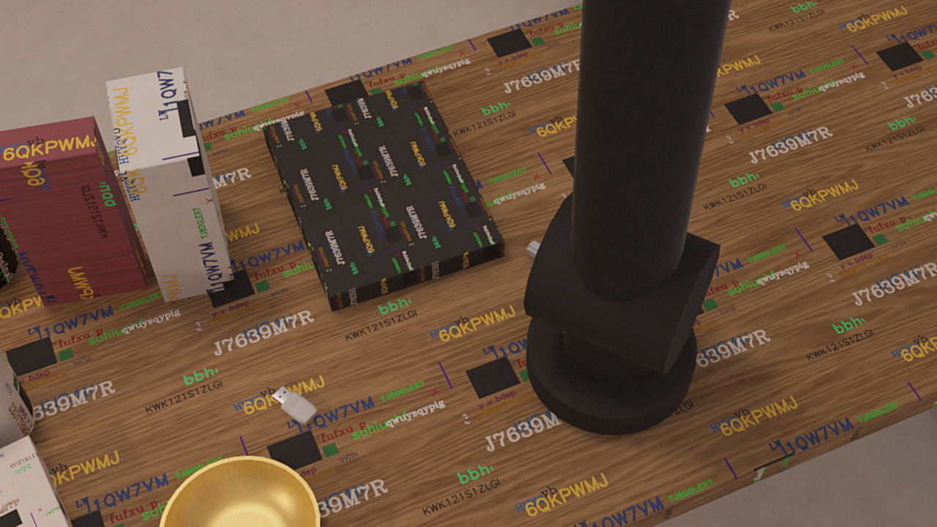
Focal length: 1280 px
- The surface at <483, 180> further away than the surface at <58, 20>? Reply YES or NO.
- NO
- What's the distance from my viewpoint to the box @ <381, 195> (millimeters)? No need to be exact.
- ~1127 mm
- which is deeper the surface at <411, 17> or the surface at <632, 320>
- the surface at <411, 17>
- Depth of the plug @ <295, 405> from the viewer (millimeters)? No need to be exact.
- ~1024 mm
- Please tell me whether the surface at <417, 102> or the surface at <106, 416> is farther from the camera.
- the surface at <417, 102>
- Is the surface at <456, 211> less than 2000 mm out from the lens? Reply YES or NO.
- YES
